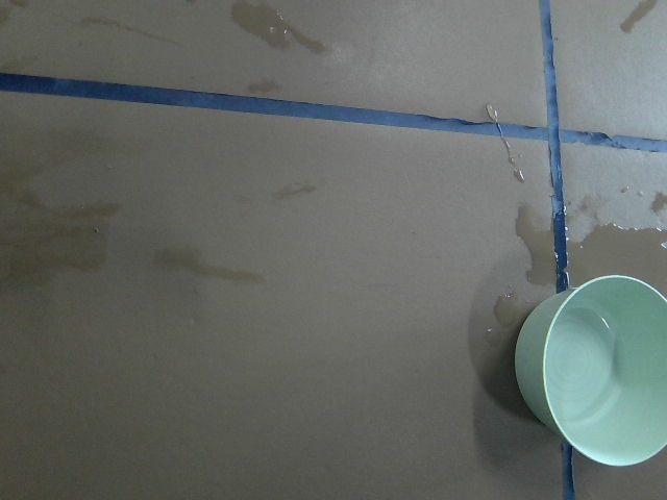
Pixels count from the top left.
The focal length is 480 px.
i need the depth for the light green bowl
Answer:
349 millimeters
